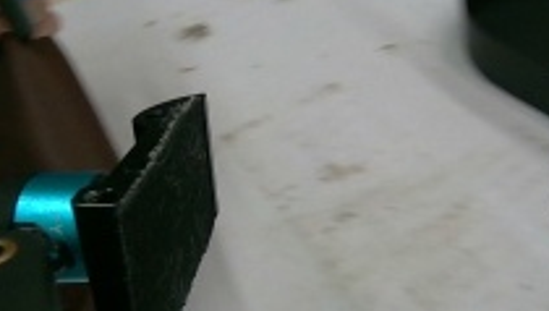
[INFO] closest to lens, the spot at x=343, y=6 or the spot at x=422, y=48: the spot at x=422, y=48
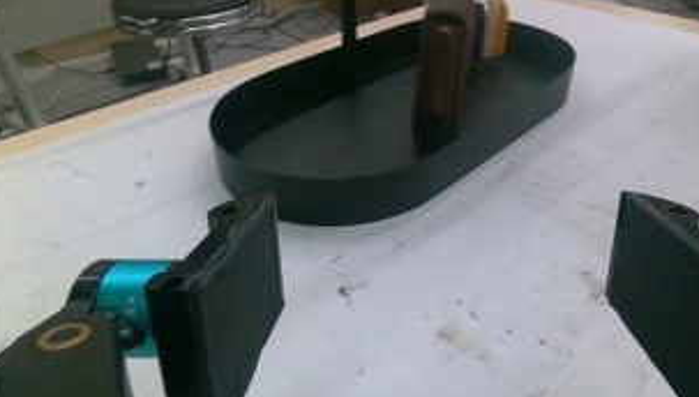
[INFO] closest to lens, the spot at x=644, y=280 or the spot at x=74, y=54: the spot at x=644, y=280
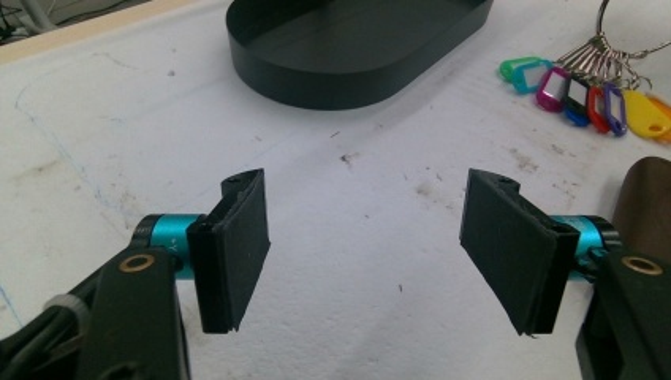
[INFO] closest to lens, the spot at x=396, y=353 or the spot at x=109, y=38: the spot at x=396, y=353
